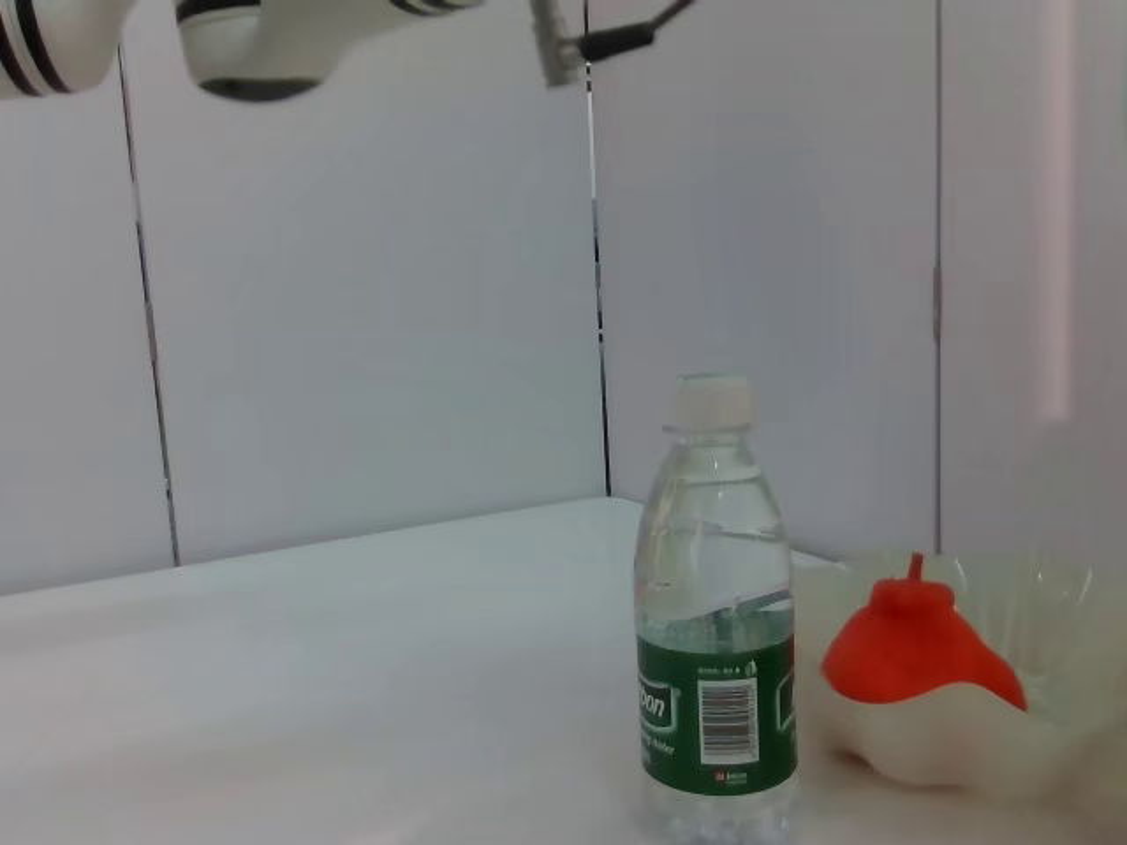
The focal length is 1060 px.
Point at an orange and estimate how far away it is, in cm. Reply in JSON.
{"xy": [916, 643], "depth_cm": 45.8}
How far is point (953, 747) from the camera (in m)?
0.405
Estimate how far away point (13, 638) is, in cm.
69.8
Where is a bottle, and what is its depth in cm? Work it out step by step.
Position in the image: (714, 632)
Edge pixels: (634, 613), (792, 608)
Span in pixels = √((792 - 634)² + (613 - 608)²) = 158 px
Real span ≈ 5.8 cm
Depth = focal length · real span / span in pixels = 1060 · 5.8 / 158 = 38.9 cm
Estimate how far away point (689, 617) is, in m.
0.382
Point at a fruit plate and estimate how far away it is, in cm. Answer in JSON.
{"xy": [1055, 742], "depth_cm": 37.9}
